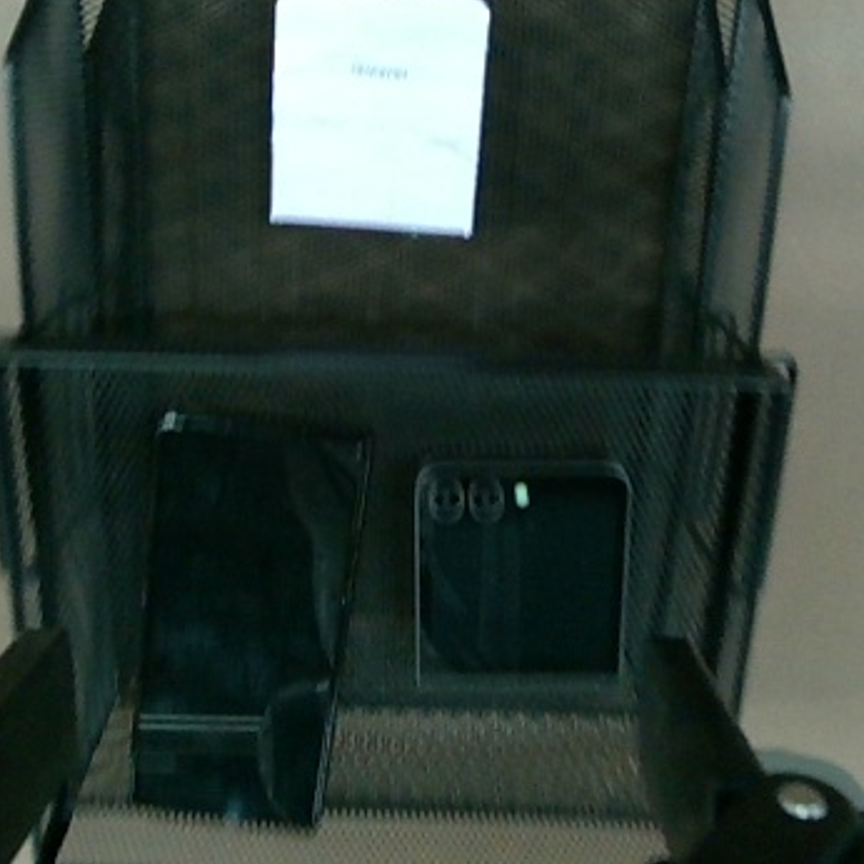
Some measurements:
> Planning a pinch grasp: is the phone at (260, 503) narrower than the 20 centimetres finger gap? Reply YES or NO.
YES
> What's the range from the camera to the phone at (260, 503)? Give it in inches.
12.6
